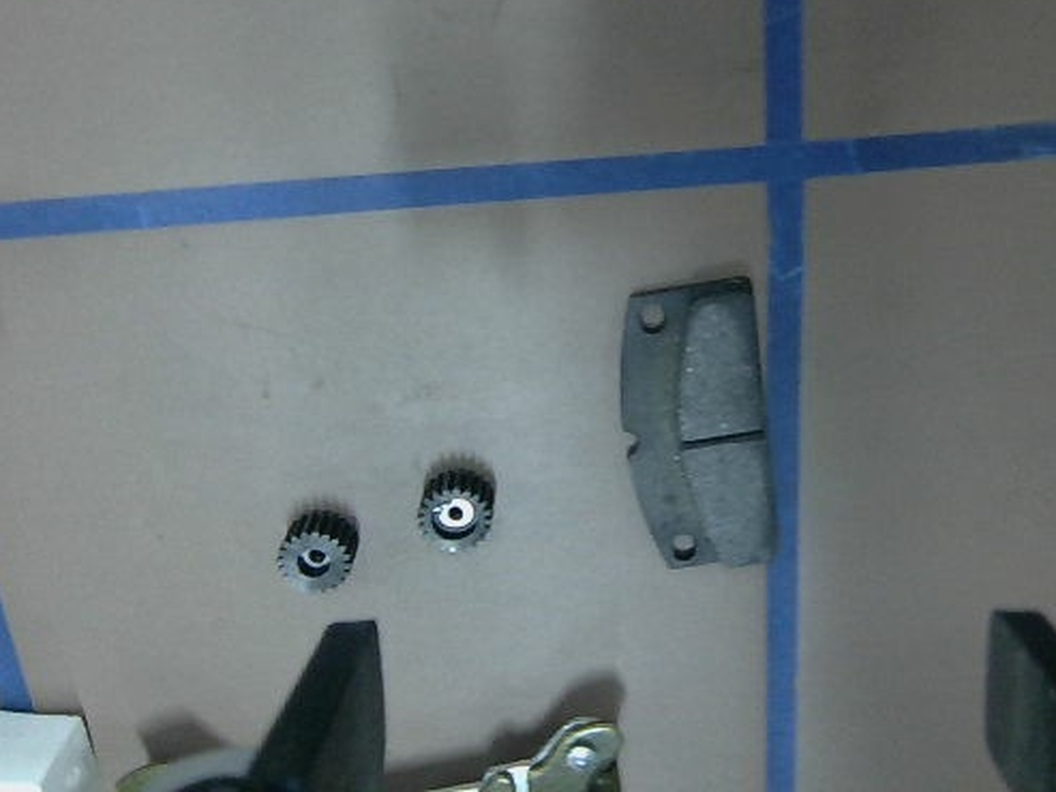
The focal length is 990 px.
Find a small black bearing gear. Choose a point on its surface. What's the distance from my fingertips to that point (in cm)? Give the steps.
Where the fingertips would meet: pixel (678, 638), depth ≈ 16.0 cm
Small black bearing gear: pixel (459, 493), depth ≈ 28.5 cm
Ahead = object depth − fingertip depth = 28.5 − 16.0 = 12.5 cm
Right of the fingertips ≈ -5.3 cm
Down from the fingertips ≈ 0.3 cm
Straight-line distance = √(ahead² + right² + down²) = √(12.5² + (-5.3)² + 0.3²) = 13.6 cm
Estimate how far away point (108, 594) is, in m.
0.300
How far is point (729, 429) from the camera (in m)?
0.282
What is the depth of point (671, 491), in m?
0.294
